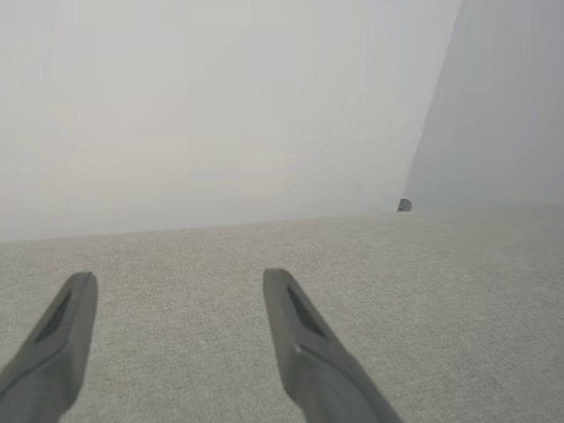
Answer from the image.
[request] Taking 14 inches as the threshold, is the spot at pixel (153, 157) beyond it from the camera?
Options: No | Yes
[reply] Yes
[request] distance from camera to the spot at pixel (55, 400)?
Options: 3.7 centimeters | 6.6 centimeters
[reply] 6.6 centimeters
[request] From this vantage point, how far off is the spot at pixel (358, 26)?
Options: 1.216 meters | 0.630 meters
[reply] 0.630 meters
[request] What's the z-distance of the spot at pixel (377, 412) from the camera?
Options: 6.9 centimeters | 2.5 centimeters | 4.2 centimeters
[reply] 6.9 centimeters
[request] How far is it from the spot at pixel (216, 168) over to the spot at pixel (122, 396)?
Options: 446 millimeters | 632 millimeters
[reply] 446 millimeters
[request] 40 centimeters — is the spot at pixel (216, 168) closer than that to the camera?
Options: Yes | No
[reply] No
